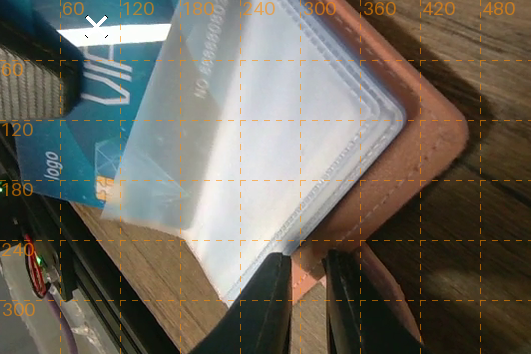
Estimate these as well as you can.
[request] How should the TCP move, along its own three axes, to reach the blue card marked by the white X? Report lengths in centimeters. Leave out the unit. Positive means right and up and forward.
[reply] [-4.9, 5.7, 1.8]
